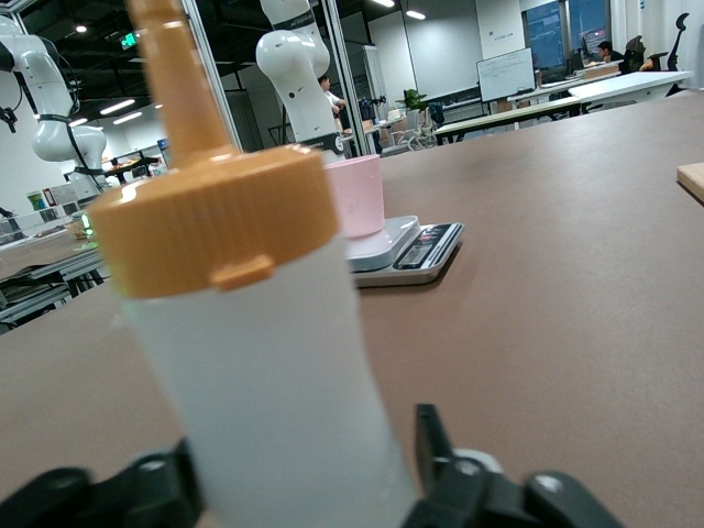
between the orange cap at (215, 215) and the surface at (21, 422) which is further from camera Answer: surface at (21, 422)
